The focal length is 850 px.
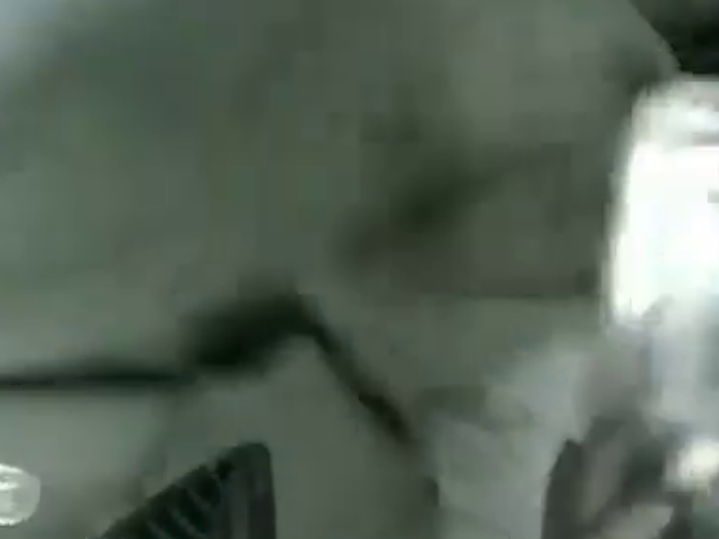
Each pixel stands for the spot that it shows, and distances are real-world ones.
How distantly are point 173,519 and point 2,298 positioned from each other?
106 millimetres

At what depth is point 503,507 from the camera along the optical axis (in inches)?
8.55

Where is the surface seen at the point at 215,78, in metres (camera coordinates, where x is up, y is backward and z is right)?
(0.041, -0.185, -0.031)

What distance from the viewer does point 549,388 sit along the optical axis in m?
0.208

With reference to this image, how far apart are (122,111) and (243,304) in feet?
0.162

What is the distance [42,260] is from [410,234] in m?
0.083

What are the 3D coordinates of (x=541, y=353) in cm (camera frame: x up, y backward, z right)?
(-2.0, -20.3, 4.3)

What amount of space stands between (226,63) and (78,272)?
0.058m

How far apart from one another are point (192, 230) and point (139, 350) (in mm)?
30

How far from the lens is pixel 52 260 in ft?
0.632

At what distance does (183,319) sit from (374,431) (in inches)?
2.03

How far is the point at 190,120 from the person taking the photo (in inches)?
7.36

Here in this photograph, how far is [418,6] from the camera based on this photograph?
0.586 feet

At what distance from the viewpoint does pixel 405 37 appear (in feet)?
0.591

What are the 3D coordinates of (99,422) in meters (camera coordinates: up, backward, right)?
(-0.035, -0.190, -0.059)

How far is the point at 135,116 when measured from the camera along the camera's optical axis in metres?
0.187

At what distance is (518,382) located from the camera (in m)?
0.207

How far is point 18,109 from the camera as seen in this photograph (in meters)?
0.191
